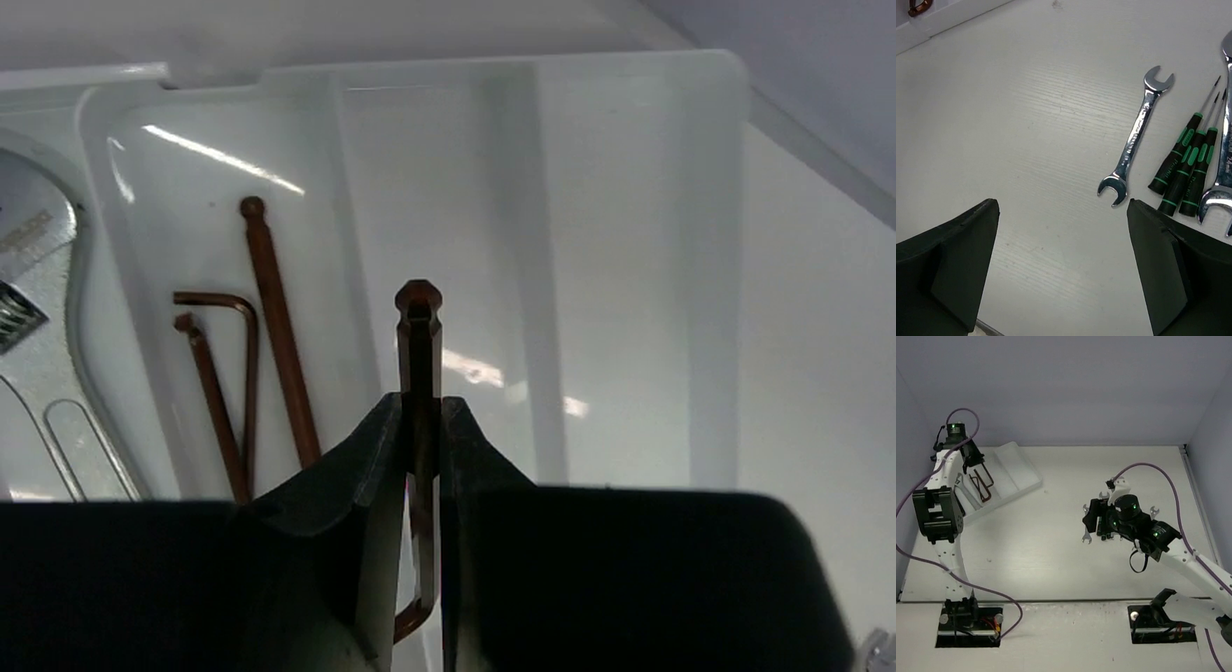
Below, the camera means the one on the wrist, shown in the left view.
Question: Give me the depth of the point at (118,273).
a: 12 in
b: 8 in
Answer: b

Question: Checking: how far is the dark brown hex key at (417,343) from my camera right now?
a: 10 in
b: 20 in
c: 5 in
Answer: c

Question: For this image, determine the depth of the silver adjustable wrench at (29,308).
a: 7 in
b: 5 in
Answer: a

Question: How much distance lies between the dark brown hex key at (417,343) and the white tray at (421,78), point to point?
a: 6 in
b: 3 in
Answer: a

